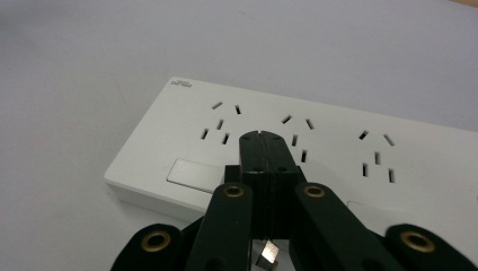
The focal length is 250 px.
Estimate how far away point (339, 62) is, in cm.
21.7
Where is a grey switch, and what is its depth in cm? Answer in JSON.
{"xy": [192, 172], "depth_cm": 12.6}
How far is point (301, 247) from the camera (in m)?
0.070
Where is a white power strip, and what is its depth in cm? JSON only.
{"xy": [338, 164], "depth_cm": 12.7}
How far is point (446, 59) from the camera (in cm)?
21.7
